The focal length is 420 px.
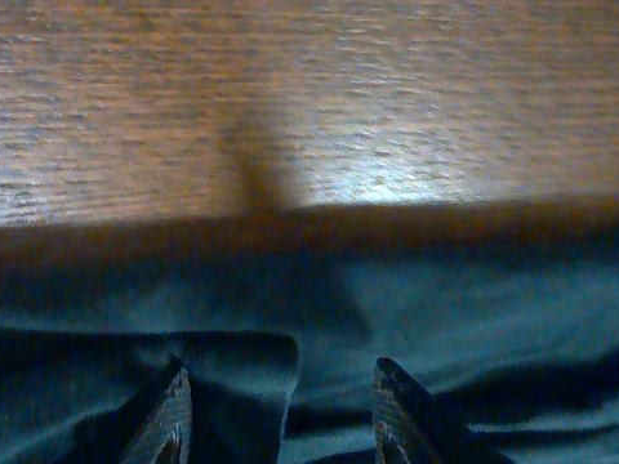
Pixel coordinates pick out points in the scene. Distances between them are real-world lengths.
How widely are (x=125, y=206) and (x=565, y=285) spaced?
10.6 centimetres

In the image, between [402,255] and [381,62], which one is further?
[402,255]

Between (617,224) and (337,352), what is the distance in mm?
78

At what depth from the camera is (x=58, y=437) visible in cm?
8.6

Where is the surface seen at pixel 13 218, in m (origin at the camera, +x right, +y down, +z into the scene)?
(-0.053, -0.002, 0.071)

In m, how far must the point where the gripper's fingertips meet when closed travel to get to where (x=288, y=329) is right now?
0.012

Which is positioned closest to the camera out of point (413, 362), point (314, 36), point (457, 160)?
point (314, 36)

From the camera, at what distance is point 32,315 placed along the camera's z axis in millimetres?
80

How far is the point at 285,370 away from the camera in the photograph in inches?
3.81

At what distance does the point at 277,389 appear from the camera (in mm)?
97

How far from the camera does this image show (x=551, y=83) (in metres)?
0.082

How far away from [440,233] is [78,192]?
75mm

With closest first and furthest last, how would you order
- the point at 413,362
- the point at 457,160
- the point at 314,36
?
the point at 314,36 < the point at 457,160 < the point at 413,362

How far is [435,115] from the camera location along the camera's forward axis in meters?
0.080

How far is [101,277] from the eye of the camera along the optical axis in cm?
8.1

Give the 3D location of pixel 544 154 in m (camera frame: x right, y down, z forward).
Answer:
(0.050, -0.017, 0.091)

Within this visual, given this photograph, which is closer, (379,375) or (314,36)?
(314,36)

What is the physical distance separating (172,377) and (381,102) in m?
0.066

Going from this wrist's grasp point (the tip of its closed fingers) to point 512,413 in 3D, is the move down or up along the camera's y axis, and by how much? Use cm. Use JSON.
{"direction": "down", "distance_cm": 1.9}

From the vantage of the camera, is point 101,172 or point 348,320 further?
point 348,320

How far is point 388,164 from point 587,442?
0.414ft

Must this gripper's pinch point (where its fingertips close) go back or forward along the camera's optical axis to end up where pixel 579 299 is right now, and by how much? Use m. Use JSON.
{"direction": "forward", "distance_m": 0.018}

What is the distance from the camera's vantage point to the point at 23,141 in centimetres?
6.5

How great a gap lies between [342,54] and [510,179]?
48mm

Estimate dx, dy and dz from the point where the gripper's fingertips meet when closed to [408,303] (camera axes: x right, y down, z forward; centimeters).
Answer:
(3.0, -1.7, 0.7)

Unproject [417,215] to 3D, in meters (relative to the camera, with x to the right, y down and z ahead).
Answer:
(0.023, -0.003, 0.092)

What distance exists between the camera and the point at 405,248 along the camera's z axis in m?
0.096
